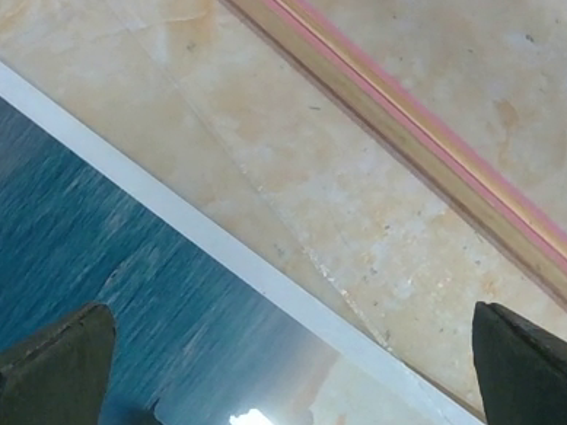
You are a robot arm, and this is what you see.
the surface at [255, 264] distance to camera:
363 mm
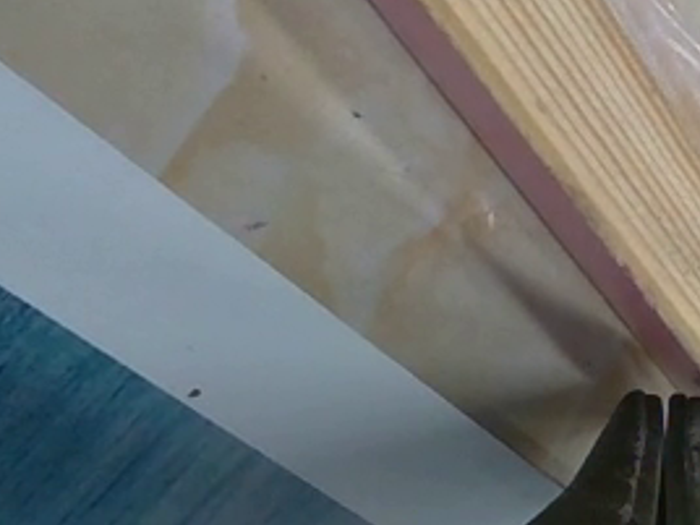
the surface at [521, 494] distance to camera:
147 mm
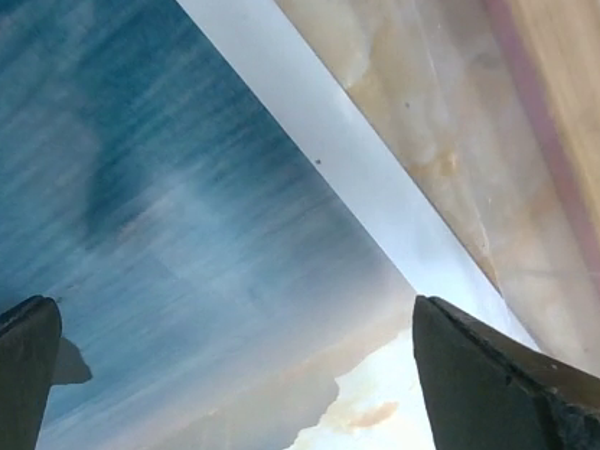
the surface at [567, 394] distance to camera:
88 mm
